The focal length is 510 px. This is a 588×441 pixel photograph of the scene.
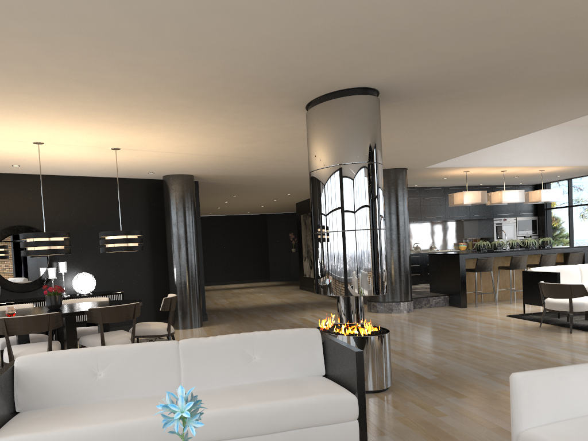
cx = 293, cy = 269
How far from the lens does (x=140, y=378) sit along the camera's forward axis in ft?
10.3

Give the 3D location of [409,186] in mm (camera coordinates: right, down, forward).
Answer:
(2922, -2090, 12802)

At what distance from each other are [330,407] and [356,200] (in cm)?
219

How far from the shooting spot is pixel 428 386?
4746 millimetres

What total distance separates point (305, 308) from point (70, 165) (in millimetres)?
5602

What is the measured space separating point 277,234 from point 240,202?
217 inches

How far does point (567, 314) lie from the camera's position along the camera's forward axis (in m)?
7.67

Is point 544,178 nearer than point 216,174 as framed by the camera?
No

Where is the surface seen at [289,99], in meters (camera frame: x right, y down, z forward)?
(-0.05, -1.58, 4.72)

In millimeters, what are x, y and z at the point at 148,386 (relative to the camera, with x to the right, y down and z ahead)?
(-909, 734, 3164)

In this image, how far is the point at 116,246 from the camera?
6.27m

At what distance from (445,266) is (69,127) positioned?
7.56 meters

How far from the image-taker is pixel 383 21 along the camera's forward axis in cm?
315

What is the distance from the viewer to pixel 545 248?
408 inches

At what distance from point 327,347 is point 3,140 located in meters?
4.68

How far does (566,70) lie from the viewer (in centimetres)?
428

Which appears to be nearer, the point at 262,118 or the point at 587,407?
the point at 587,407

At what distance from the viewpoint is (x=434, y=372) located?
205 inches

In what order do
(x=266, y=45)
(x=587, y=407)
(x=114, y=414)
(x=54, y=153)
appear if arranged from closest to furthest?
(x=587, y=407) → (x=114, y=414) → (x=266, y=45) → (x=54, y=153)

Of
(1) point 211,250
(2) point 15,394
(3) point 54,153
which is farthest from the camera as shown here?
(1) point 211,250

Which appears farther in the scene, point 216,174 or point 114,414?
point 216,174

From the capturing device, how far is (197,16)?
2961 millimetres

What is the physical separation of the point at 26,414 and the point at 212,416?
112 centimetres
